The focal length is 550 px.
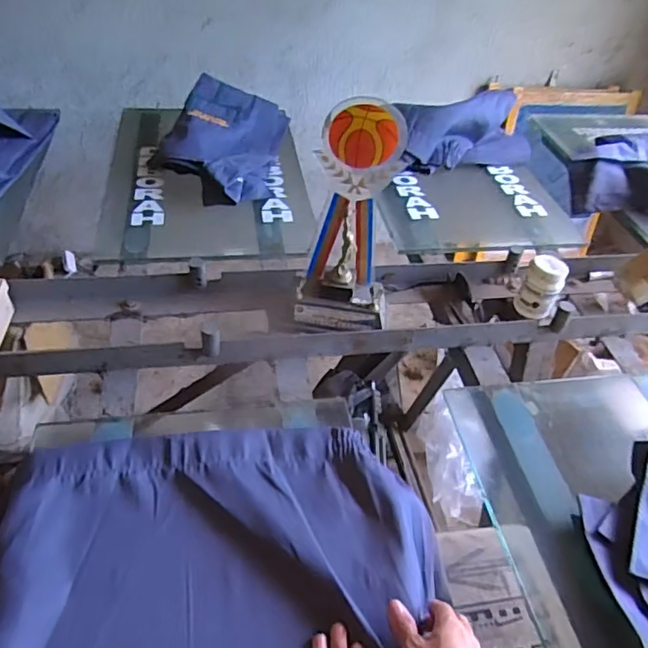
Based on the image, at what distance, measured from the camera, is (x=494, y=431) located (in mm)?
788

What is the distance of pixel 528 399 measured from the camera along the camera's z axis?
80.9 centimetres

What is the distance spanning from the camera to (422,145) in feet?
4.080

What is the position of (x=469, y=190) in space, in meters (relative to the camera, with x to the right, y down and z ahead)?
(0.330, -0.301, 1.237)

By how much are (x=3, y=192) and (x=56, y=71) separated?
46.81 inches

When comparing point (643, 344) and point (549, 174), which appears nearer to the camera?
point (549, 174)

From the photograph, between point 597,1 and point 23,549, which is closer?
point 23,549

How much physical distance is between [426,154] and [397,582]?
0.957 metres

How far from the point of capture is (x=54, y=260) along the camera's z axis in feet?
7.804

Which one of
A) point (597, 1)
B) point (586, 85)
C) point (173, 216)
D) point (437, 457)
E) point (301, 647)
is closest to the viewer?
point (301, 647)

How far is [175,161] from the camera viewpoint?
117.6cm

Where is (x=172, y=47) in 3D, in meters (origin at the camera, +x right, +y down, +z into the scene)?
(-0.564, -1.031, 2.035)

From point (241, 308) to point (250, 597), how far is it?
0.467 m

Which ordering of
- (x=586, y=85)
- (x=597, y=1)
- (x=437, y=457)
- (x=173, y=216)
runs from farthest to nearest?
(x=586, y=85), (x=597, y=1), (x=437, y=457), (x=173, y=216)

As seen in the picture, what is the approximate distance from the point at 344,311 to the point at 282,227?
0.310 m

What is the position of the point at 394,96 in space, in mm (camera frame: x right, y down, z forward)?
(274, -893, 2141)

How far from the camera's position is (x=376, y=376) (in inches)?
65.33

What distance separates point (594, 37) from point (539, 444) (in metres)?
1.965

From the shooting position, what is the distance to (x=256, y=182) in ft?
3.771

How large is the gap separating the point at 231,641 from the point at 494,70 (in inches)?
87.06

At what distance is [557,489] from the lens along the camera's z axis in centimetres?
69.4

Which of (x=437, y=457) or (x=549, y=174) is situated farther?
(x=437, y=457)

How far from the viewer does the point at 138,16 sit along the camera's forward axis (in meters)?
1.969
